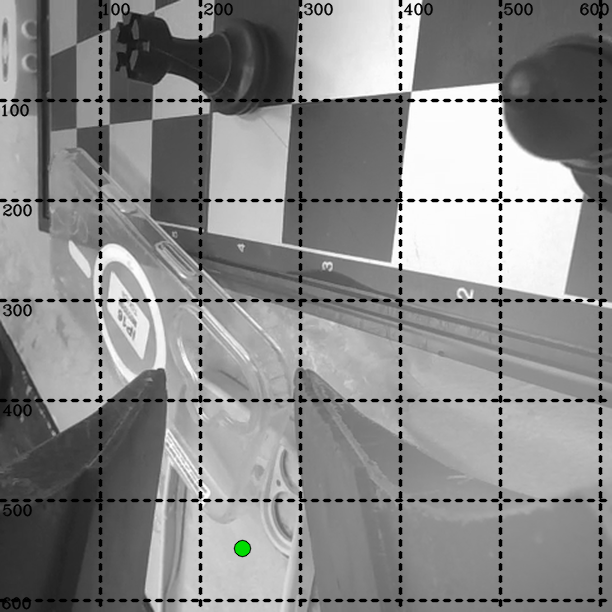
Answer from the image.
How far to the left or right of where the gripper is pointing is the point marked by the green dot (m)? It's 0.006 m right.
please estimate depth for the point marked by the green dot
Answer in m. I'd say 0.203 m.
